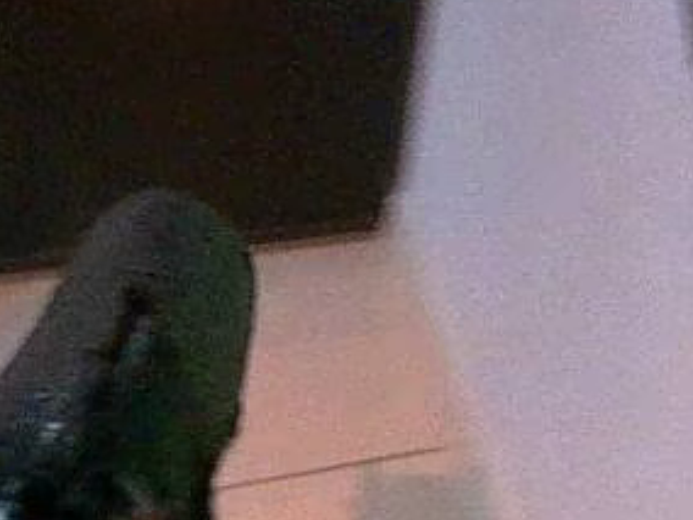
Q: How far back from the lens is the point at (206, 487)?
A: That's 80 mm.
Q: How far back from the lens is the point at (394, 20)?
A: That's 858 mm.
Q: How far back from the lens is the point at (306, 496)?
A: That's 891 mm.
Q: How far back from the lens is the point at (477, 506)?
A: That's 881 mm.
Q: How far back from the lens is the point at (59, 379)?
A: That's 68 mm.
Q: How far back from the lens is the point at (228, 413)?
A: That's 85 mm.
